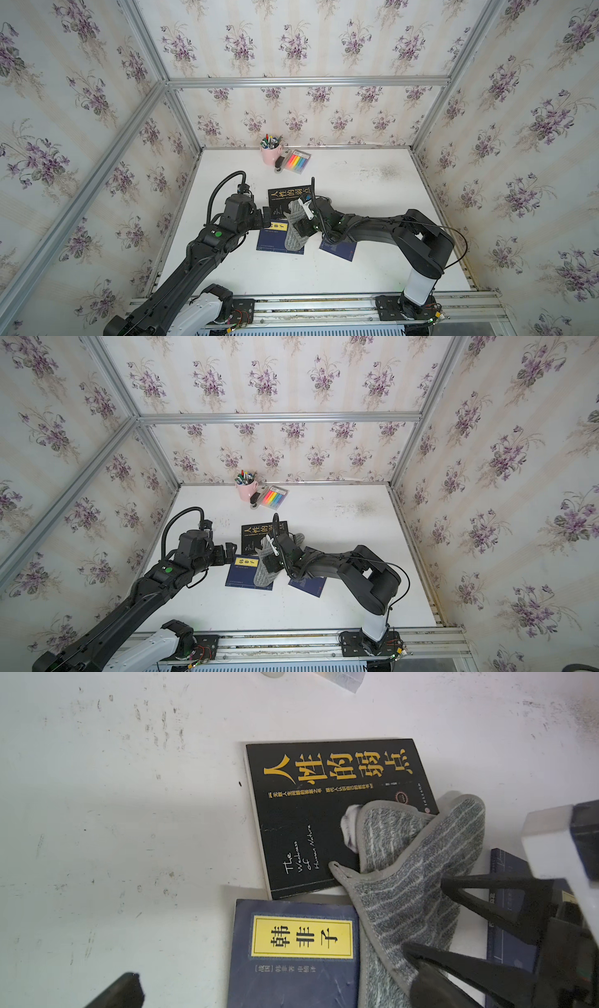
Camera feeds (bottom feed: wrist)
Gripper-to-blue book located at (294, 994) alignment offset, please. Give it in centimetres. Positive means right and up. [1.3, -12.7]
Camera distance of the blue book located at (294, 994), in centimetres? 22.5
